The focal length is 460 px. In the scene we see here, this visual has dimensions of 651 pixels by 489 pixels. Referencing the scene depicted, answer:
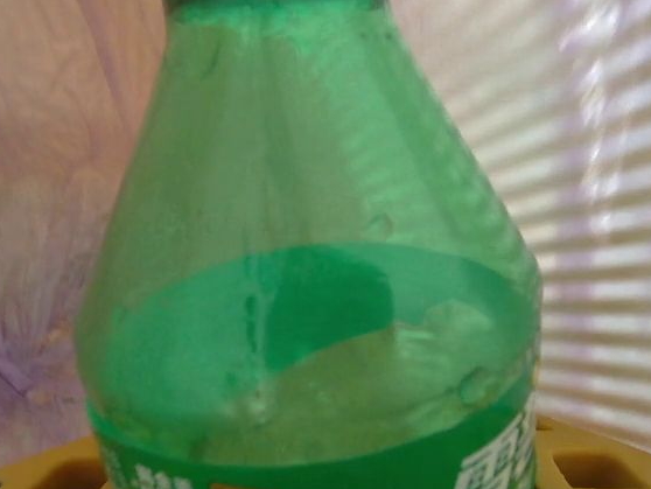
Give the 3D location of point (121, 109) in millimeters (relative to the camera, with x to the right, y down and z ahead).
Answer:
(-128, -85, 291)

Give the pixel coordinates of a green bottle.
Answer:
[308, 271]

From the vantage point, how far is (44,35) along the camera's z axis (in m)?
0.279

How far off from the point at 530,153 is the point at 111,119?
0.349 m

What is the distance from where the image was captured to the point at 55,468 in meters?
0.069

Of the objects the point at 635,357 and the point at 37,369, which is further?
the point at 635,357

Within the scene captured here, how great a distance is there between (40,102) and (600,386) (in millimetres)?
508

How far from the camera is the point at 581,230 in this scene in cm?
43.9

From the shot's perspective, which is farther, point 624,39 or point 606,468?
point 624,39

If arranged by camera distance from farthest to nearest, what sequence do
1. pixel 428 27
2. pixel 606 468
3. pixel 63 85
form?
pixel 428 27
pixel 63 85
pixel 606 468

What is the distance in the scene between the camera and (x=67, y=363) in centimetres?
25.8

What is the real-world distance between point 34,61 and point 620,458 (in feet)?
1.093

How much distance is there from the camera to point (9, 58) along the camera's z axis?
0.270 m

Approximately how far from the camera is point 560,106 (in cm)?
44.2

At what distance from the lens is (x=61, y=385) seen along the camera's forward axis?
0.839ft

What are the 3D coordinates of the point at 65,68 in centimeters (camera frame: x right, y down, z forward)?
(-15.9, -10.8, 28.2)

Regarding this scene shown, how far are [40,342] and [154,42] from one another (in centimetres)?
19.9

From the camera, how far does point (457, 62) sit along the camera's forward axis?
40.1cm
